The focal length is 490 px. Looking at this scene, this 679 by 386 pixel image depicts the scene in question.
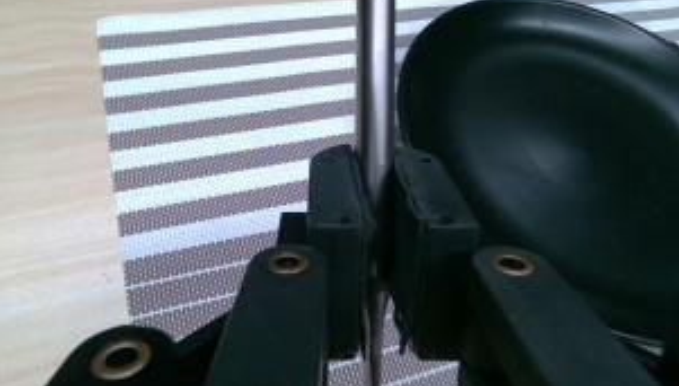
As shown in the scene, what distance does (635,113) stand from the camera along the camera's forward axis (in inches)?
11.11

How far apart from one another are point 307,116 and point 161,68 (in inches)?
3.31

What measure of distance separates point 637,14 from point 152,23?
0.337 m

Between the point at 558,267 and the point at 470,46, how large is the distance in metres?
0.133

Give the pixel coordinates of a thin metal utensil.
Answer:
[373, 30]

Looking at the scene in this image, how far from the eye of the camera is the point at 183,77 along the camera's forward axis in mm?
259

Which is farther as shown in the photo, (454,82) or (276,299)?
(454,82)

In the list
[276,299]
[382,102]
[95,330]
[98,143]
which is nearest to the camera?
[276,299]

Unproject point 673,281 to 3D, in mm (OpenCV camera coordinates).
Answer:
(153, 40, 228)

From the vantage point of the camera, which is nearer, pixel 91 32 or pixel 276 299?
pixel 276 299

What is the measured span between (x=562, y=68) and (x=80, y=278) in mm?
279

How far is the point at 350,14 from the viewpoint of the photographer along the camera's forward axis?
12.02 inches

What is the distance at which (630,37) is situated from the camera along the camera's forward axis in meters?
0.296

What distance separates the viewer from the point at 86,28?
266 millimetres

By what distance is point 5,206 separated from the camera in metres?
0.209

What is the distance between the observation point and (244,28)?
285 mm

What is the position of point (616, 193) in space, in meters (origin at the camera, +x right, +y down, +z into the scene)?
(0.143, 0.000, 0.254)

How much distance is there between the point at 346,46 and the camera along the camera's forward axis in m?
0.290
